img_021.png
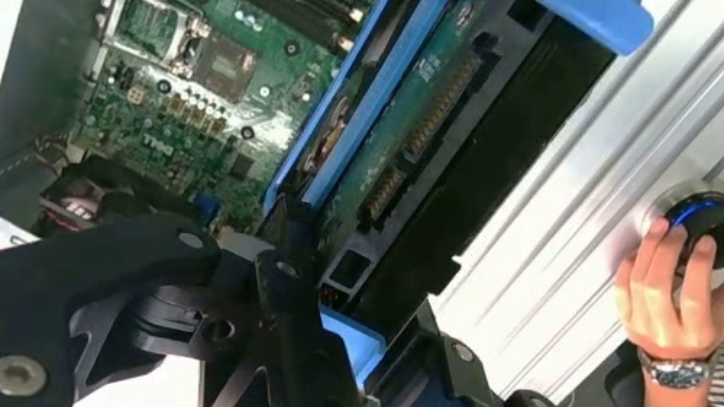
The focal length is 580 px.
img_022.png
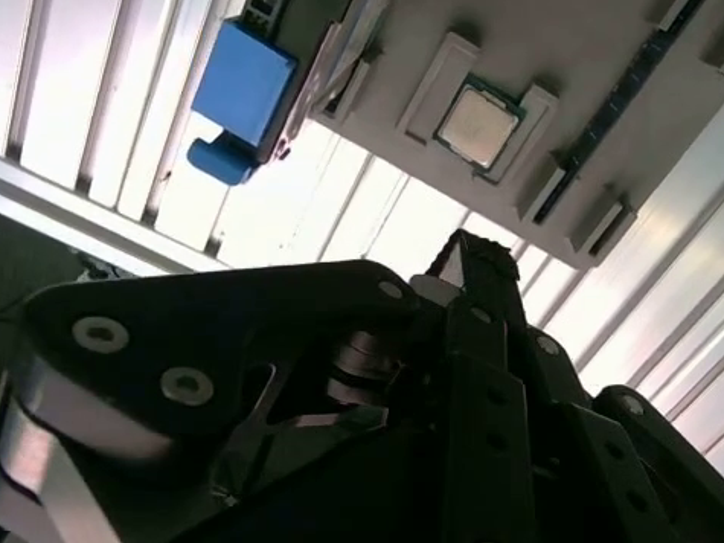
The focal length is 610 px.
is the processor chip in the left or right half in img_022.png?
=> right
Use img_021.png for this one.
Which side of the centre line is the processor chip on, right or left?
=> left
